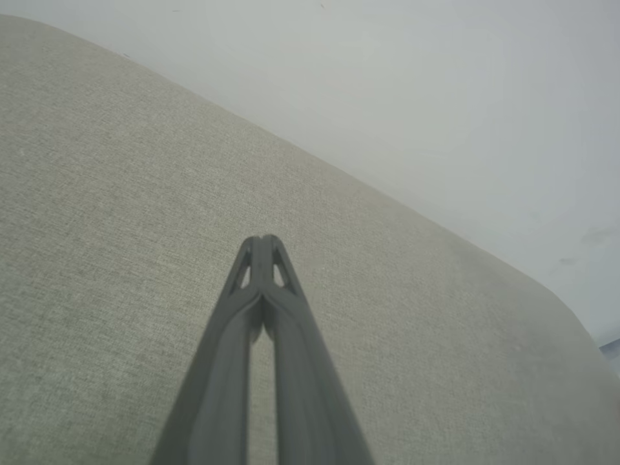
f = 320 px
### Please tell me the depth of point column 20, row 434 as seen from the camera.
I'd say 4.8 inches.

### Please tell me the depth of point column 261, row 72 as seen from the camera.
I'd say 21.8 inches.

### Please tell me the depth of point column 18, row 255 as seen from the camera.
I'd say 6.4 inches.

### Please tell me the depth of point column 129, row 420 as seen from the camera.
I'd say 5.9 inches.

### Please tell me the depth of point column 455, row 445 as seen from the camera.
I'd say 10.1 inches.

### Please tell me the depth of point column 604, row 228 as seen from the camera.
I'd say 31.1 inches.

